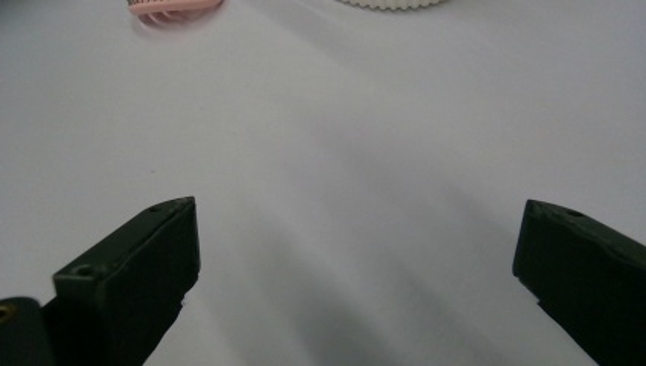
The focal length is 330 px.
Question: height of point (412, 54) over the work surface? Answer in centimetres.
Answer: 0.0

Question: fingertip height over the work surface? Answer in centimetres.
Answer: 3.8

